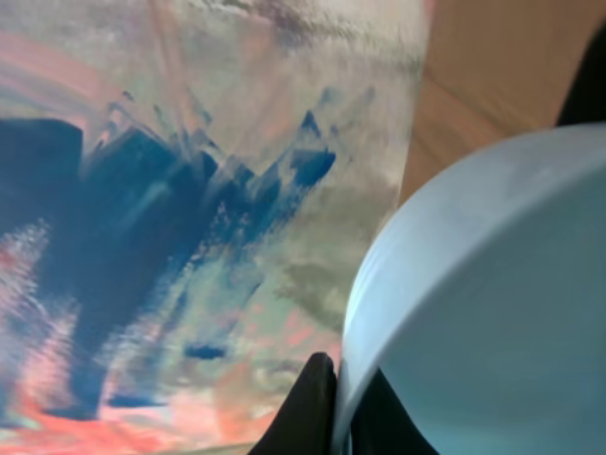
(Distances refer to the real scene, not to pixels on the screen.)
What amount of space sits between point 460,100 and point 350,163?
0.17 m

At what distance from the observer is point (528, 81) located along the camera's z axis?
269mm

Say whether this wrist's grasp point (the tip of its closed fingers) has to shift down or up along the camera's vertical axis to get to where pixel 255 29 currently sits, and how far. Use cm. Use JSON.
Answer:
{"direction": "up", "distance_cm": 22.5}

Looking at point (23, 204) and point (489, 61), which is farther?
point (23, 204)

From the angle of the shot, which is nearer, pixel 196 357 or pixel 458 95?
pixel 458 95

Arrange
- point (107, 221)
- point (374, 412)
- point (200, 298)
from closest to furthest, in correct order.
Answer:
1. point (374, 412)
2. point (107, 221)
3. point (200, 298)

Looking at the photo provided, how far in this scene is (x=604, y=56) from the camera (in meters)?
0.18

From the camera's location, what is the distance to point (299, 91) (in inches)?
17.32

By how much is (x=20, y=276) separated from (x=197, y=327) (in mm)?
224

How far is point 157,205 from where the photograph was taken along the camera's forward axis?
0.49 metres

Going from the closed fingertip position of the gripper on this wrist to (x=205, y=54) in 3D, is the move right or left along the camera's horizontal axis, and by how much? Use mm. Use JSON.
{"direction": "left", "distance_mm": 102}

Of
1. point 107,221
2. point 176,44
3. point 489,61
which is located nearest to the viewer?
point 489,61

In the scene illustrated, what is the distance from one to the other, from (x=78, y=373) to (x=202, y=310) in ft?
0.69

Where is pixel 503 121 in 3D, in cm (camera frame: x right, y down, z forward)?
(15.3, -8.1, 29.9)

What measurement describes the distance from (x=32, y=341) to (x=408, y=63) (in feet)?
1.95

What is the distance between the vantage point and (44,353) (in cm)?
59.1

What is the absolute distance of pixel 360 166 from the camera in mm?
502

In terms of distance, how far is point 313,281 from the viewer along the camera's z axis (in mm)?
598

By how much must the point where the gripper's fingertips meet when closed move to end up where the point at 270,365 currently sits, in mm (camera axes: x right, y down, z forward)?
(-60, 197, 596)

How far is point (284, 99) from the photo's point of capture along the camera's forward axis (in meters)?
0.44

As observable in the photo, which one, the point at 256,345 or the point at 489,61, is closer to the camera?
the point at 489,61

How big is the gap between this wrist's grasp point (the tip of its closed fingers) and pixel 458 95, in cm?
33.2

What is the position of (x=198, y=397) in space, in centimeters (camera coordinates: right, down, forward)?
(-17.3, 28.6, 70.6)

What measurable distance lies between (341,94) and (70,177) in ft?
0.99

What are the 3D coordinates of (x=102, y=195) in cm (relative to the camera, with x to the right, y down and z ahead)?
(-21.9, -3.6, 47.2)

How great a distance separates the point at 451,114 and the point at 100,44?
12.94 inches

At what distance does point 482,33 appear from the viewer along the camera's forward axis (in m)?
0.32
